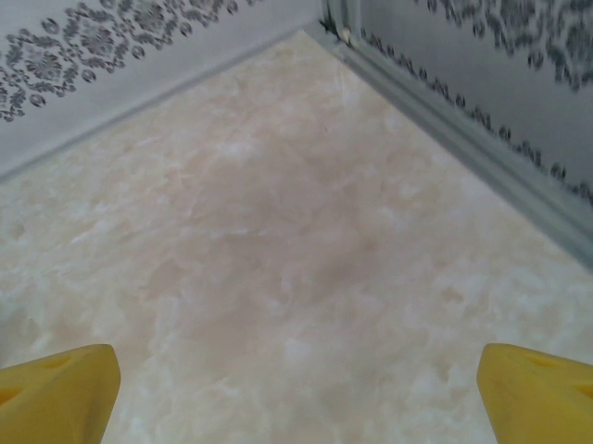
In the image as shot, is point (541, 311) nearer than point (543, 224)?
Yes

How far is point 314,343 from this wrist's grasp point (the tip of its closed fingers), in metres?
0.155

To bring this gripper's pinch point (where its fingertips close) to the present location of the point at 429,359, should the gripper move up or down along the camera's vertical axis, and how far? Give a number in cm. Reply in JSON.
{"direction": "down", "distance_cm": 4.7}

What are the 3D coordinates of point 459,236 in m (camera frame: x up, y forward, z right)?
(-0.008, 0.263, 0.118)

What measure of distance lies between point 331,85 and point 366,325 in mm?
252

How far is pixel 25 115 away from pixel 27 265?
0.183 meters

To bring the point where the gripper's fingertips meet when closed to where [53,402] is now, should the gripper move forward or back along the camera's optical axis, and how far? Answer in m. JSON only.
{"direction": "back", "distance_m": 0.022}

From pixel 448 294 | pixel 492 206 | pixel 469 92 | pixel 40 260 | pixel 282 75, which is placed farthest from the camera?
pixel 282 75

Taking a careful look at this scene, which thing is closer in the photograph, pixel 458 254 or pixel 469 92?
pixel 458 254

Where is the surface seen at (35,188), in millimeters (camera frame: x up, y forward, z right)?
(40, 380, -275)

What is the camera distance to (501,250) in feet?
0.825

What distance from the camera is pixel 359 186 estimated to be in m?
0.303

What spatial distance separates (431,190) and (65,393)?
0.271 meters

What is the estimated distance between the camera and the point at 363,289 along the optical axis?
255 mm

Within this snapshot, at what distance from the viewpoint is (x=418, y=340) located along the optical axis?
0.230 meters

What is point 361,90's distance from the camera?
36.6 cm

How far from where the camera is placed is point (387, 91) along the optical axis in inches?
14.52

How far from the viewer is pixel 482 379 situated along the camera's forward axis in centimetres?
9.2

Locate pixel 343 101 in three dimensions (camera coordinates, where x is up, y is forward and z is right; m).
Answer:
(0.124, 0.362, 0.046)

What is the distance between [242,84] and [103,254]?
23.2cm

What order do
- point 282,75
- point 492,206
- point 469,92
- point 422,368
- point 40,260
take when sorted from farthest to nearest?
point 282,75 → point 469,92 → point 40,260 → point 492,206 → point 422,368

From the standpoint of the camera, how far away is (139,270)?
0.300 metres

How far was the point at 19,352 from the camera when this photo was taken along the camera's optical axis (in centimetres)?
27.9

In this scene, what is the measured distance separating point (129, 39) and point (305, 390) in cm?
39.8

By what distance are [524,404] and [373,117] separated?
0.989ft

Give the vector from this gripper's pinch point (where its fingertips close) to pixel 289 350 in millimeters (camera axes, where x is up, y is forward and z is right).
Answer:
(-48, 149, -5)
